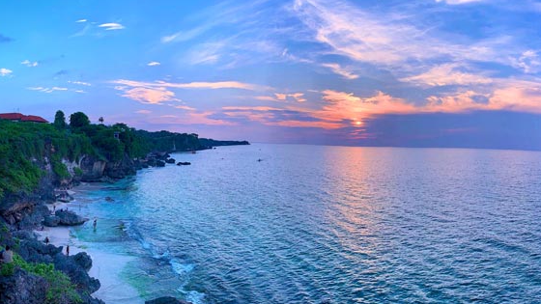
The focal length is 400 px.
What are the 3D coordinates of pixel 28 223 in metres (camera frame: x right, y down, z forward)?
(-33.35, 10.01, 57.51)

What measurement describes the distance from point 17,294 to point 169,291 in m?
20.8

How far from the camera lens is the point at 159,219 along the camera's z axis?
7228cm

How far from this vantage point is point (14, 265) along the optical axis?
831 inches

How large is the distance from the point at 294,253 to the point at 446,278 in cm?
1846

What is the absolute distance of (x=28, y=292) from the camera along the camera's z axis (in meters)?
20.2

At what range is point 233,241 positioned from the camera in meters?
56.3

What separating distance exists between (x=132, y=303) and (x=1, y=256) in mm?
17388

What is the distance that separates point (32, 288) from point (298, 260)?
31.5 m

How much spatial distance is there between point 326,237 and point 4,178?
45.3 m

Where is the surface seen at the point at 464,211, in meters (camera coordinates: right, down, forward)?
(36.55, 11.33, 71.95)

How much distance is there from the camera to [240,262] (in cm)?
4725

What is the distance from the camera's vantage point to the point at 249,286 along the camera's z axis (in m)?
40.3

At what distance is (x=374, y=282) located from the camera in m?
39.8

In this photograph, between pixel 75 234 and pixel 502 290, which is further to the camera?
pixel 75 234

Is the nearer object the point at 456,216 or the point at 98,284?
the point at 98,284

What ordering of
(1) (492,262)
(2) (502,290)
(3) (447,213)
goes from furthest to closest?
1. (3) (447,213)
2. (1) (492,262)
3. (2) (502,290)

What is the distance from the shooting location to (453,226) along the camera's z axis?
199ft

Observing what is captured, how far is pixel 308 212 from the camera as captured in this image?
74.6 metres

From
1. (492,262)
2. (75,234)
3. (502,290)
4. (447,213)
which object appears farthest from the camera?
(447,213)

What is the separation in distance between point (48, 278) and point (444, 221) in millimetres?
58931

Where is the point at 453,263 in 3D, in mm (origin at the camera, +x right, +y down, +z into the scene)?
(20900, 12795, 43472)

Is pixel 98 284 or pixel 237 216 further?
pixel 237 216
